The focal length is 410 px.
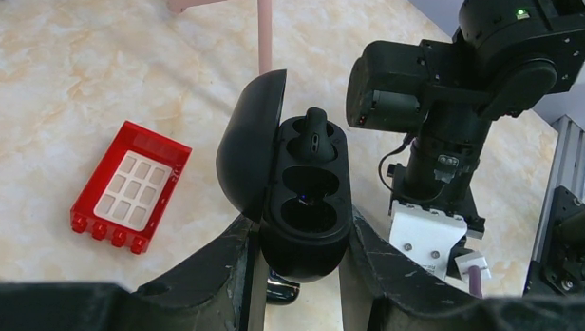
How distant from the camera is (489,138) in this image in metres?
0.65

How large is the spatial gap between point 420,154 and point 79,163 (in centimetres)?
29.9

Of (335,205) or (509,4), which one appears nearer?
(335,205)

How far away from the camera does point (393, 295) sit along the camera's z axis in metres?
0.07

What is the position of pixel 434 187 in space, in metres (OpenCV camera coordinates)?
(0.120, 0.019, 0.344)

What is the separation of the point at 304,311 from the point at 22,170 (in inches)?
10.82

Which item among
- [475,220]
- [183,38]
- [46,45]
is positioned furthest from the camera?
[183,38]

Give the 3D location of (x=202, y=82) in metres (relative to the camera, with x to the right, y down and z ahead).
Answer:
(-0.102, -0.095, 0.470)

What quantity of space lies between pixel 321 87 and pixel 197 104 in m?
0.18

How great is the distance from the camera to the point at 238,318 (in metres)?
0.08

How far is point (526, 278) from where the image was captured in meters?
0.53

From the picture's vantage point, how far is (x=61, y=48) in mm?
417

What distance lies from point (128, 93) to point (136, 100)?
0.035ft

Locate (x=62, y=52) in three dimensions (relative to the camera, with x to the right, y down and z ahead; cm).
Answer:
(-23.3, -11.4, 41.5)

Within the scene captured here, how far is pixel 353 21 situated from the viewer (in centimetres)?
65.7

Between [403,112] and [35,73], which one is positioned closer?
[403,112]

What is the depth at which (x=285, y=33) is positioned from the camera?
0.57m

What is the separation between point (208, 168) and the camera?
419mm

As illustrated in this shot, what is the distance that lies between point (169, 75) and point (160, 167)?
0.389ft

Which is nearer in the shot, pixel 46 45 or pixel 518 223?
pixel 46 45

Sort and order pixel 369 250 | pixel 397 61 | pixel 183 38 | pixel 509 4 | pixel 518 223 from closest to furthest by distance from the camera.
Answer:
pixel 369 250
pixel 509 4
pixel 397 61
pixel 183 38
pixel 518 223

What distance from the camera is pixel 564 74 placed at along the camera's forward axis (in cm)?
26.5

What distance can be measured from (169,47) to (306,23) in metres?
0.22
